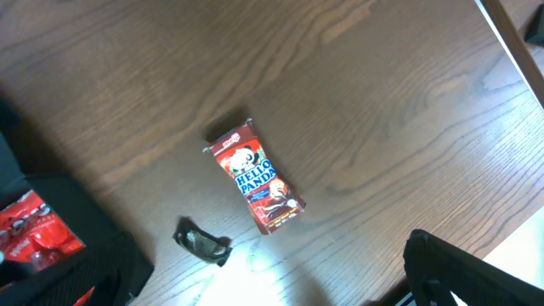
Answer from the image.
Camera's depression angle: 81°
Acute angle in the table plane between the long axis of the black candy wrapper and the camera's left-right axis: 29°
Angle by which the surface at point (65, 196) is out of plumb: 1°
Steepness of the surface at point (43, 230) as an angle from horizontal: 19°
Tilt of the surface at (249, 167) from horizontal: 18°
